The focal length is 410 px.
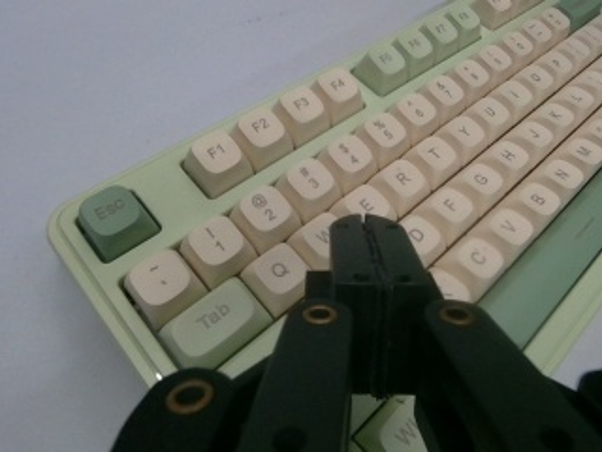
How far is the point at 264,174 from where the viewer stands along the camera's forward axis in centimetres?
14.6

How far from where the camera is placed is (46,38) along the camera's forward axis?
22.9 cm

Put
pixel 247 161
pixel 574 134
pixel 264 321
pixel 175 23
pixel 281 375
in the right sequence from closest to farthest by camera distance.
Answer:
pixel 281 375 < pixel 264 321 < pixel 247 161 < pixel 574 134 < pixel 175 23

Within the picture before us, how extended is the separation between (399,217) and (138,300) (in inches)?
3.44

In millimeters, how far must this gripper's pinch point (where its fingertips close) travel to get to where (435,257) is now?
36

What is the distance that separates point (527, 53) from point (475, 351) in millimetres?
182

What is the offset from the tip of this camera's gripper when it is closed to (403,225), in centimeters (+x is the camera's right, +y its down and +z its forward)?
(2.0, -0.8, 2.3)

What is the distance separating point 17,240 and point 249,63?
0.460 feet

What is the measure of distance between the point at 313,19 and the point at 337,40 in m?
0.025

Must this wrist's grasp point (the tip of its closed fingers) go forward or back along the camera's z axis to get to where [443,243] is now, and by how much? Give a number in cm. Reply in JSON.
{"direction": "forward", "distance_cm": 2.1}

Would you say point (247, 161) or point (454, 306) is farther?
point (247, 161)

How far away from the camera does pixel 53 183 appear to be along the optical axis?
17.7cm

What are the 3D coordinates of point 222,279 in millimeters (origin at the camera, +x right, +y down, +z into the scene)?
(-23, 16, 124)

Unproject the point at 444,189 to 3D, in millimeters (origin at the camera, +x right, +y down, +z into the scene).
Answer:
(52, -13, 146)

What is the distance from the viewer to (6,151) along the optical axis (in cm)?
18.5

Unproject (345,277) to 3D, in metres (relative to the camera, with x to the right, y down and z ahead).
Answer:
(0.008, 0.010, 0.077)

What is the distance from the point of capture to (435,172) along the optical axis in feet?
0.488

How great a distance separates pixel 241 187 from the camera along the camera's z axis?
0.143m

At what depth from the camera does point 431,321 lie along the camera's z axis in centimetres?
6.7

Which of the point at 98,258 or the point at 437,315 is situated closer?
the point at 437,315

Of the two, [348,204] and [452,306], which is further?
[348,204]

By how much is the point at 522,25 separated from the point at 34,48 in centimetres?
25.4

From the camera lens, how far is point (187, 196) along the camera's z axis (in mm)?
140

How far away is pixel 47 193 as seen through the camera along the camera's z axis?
0.570 ft

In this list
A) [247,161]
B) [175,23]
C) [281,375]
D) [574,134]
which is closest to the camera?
[281,375]

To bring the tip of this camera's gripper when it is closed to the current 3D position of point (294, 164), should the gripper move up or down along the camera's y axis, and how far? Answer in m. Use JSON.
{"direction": "up", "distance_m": 0.030}

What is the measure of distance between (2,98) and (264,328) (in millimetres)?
182
